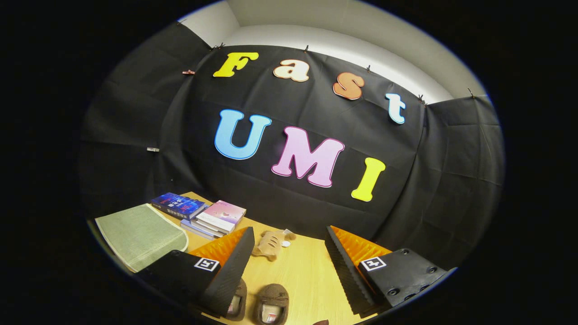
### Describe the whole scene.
A round wide-angle view looks past two gripper fingers, with orange inner faces and black-and-white markers, toward a wooden table. Books, a green flat item, a tan object and dark footwear rest on the table. Behind it hangs a black cloth decorated with large colorful letters.

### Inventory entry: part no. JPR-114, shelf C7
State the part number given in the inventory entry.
JPR-114

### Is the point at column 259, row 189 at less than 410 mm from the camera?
No.

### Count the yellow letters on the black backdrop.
There are two yellow letters.

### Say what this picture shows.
A fisheye view shows a gripper over a wooden table with books, a tan object and a pair of dark shoes or slippers, in front of a black cloth with colorful letters.

